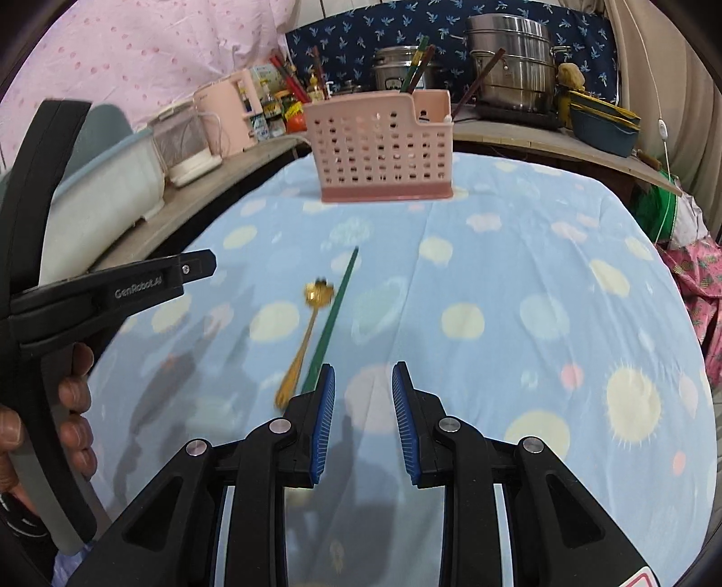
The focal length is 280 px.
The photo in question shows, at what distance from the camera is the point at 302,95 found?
27.0cm

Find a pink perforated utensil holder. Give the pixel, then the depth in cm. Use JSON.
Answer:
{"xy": [384, 149], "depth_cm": 30.9}

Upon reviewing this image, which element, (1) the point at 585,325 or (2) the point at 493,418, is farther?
(1) the point at 585,325

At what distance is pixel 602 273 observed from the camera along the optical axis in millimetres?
207

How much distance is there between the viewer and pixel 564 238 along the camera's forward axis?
0.25 meters

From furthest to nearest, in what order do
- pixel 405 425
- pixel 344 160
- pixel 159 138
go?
pixel 159 138, pixel 344 160, pixel 405 425

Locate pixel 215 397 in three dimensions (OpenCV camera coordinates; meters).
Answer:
(-0.116, 0.073, 0.188)

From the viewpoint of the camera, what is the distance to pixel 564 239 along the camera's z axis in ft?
0.82

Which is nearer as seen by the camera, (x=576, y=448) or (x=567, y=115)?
(x=576, y=448)

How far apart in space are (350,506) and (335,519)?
0.01m

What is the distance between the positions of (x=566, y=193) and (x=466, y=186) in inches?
6.95

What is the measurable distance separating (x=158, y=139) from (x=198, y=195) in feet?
1.33

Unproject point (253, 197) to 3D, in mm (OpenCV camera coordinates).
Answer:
(-189, -181, 432)

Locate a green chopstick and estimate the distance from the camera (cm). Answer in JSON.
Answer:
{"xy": [336, 307], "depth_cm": 23.4}

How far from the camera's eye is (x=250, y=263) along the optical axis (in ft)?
0.99

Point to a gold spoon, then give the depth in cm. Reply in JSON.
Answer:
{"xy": [307, 330], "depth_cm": 22.3}

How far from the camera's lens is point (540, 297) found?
20.3cm

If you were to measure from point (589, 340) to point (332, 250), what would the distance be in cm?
25.8

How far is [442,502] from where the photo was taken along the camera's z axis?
12.0 centimetres

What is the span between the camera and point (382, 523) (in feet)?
0.39
